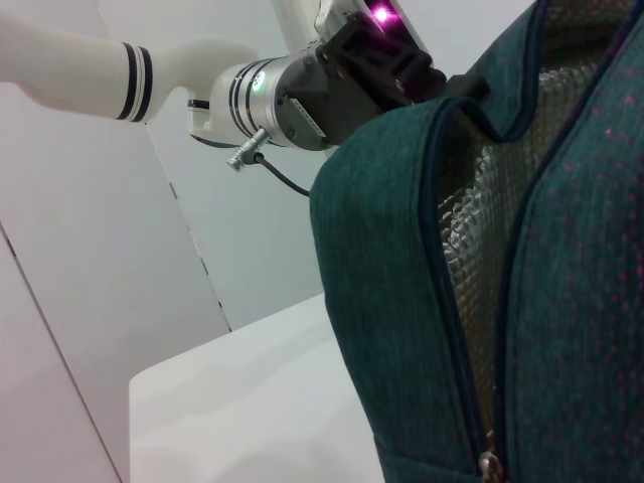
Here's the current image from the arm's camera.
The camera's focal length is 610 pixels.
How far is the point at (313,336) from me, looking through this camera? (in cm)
64.5cm
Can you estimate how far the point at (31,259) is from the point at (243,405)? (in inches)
40.5in
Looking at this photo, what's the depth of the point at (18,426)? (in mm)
1391mm
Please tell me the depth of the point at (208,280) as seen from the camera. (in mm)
1471mm
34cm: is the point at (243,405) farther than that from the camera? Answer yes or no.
yes
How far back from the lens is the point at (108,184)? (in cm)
139.4cm
